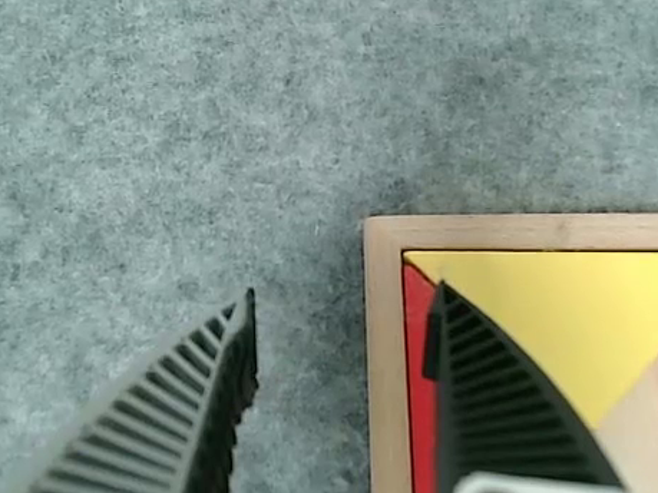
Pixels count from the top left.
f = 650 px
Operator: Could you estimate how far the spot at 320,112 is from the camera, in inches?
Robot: 7.3 inches.
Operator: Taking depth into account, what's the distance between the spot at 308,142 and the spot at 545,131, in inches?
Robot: 2.6 inches.
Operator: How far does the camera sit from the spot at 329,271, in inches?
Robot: 6.9 inches.
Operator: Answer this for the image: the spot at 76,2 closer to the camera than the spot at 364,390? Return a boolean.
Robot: False
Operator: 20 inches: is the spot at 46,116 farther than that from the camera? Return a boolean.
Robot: False
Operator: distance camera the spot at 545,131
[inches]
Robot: 7.2 inches.
